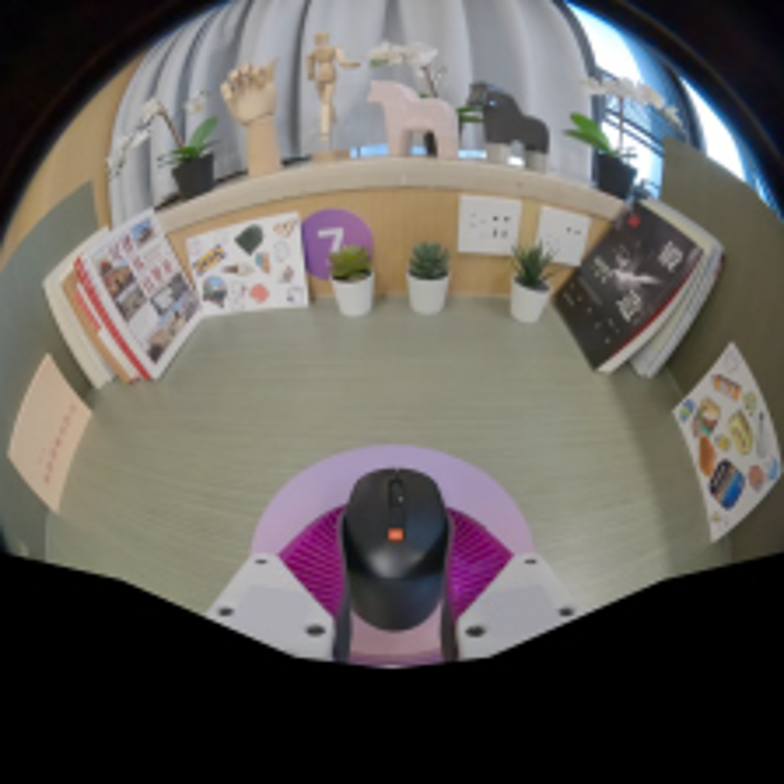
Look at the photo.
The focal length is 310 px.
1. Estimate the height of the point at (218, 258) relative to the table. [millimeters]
100
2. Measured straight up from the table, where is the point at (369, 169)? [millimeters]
201
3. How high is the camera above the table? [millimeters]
249
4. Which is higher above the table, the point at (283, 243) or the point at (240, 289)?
point at (283, 243)
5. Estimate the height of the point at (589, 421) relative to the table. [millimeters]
0
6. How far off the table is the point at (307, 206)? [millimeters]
155
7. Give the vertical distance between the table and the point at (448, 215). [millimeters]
132
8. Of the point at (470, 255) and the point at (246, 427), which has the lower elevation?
point at (246, 427)
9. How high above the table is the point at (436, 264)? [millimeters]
75
